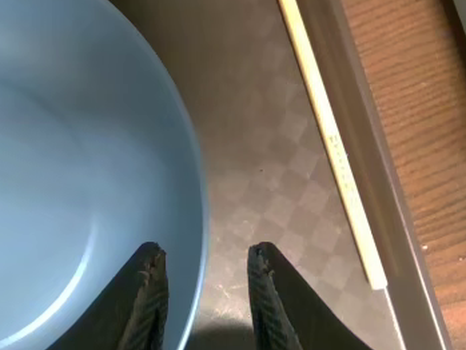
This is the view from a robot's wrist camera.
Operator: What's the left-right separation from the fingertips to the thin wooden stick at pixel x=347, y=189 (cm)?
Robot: Right by 6.8 centimetres.
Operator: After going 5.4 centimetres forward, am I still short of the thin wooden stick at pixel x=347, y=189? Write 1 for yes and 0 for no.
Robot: 1
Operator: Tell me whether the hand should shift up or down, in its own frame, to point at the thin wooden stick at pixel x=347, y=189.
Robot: Down.
